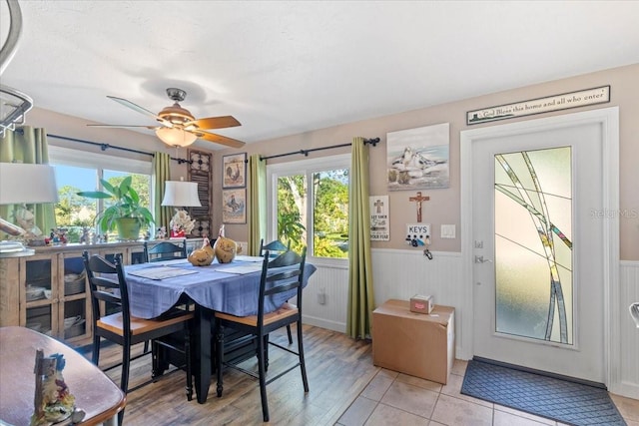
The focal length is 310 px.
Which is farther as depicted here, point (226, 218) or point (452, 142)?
point (226, 218)

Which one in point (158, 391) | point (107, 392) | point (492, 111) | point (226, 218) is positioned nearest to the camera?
point (107, 392)

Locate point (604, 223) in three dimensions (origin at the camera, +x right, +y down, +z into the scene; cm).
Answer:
(214, 8, 233)

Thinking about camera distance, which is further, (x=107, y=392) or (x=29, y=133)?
(x=29, y=133)

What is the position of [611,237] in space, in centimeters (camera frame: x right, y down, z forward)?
(215, 18, 228)

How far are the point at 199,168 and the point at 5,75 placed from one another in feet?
7.53

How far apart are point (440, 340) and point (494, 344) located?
27.0 inches

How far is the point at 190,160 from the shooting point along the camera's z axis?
4395mm

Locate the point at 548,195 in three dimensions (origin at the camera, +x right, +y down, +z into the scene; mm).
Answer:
(1892, -148, 2566)

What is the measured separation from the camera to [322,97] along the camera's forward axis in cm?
281

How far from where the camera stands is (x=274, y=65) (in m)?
2.22

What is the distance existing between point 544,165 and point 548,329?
1.36 metres

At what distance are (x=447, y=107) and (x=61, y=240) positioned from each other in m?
3.84

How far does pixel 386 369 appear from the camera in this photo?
2652 mm

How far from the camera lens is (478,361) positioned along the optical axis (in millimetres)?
2758

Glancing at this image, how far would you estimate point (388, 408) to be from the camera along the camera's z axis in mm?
2129

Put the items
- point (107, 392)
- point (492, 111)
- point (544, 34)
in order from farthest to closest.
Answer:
point (492, 111) → point (544, 34) → point (107, 392)

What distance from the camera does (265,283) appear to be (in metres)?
2.07

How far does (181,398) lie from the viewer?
2207 millimetres

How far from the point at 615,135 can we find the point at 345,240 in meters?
2.46

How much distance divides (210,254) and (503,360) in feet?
8.76

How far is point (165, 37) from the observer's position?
187 centimetres

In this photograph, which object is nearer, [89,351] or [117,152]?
[89,351]
